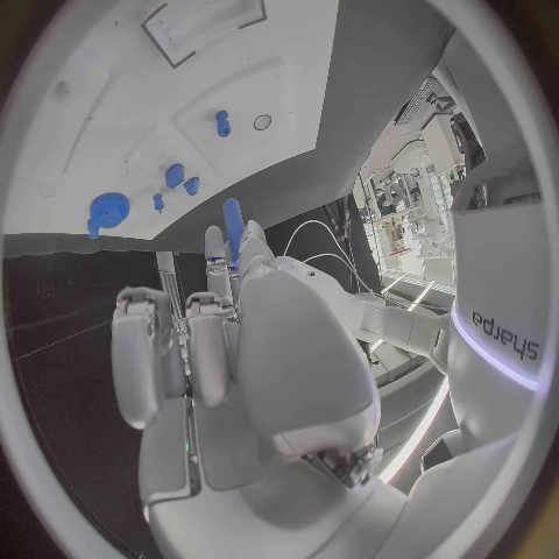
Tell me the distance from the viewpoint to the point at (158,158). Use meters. 0.133
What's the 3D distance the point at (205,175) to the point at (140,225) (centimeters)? 16.5
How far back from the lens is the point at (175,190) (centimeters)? 20.5
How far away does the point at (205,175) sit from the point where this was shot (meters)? 0.204
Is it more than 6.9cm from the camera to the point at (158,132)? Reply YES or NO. YES
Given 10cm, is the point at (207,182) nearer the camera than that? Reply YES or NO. NO
